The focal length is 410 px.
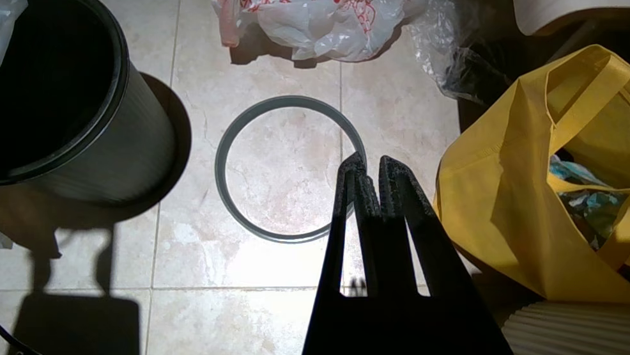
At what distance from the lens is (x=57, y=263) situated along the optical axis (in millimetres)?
707

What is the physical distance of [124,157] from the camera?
573 millimetres

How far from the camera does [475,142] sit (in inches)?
22.88

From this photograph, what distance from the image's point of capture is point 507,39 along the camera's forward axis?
2.622ft

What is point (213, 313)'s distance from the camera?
26.79 inches

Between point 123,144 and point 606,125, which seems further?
point 123,144

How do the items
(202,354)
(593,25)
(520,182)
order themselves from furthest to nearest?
(202,354)
(520,182)
(593,25)

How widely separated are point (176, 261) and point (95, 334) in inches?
6.48

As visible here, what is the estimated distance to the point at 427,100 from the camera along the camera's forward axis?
2.685 ft

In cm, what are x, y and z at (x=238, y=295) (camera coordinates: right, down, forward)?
(-12.6, 19.5, 68.8)

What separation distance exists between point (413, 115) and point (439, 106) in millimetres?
59

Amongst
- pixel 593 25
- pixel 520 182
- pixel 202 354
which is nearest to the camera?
pixel 593 25

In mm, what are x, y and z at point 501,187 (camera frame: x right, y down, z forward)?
(262, 13, 561)

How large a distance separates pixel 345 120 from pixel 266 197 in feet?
0.688

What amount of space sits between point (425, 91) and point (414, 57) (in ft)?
0.265

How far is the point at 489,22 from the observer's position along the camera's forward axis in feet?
2.627

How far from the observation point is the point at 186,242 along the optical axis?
71.3 centimetres

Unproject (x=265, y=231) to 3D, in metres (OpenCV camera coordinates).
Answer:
(-0.085, 0.092, 0.717)

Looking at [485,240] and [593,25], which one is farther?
[485,240]

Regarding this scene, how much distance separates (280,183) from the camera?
0.743m

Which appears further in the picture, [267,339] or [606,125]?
[267,339]

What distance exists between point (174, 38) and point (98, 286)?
47.8 centimetres

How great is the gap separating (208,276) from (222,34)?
404 mm
